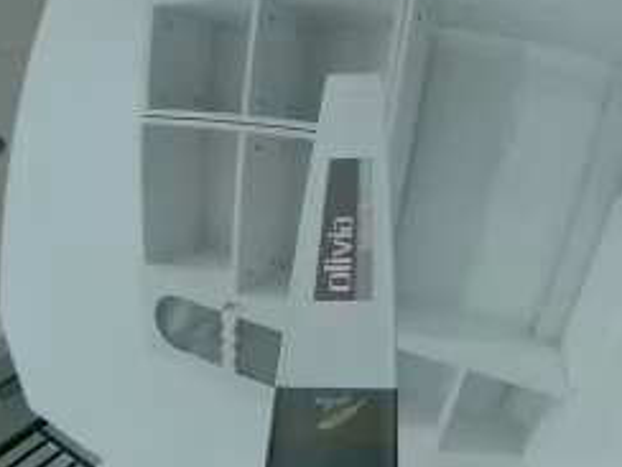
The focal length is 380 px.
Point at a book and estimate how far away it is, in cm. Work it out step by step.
Position in the image: (337, 371)
Opposite edges: (276, 377), (395, 389)
Size in the image = √((395 − 276)² + (389 − 377)²) = 120 px
Actual size ≈ 3.4 cm
Depth = focal length × actual size ÷ size in the image = 380 × 3.4 ÷ 120 = 10.8 cm
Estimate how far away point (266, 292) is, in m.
0.959
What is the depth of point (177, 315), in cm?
106.5
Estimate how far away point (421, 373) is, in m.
1.070
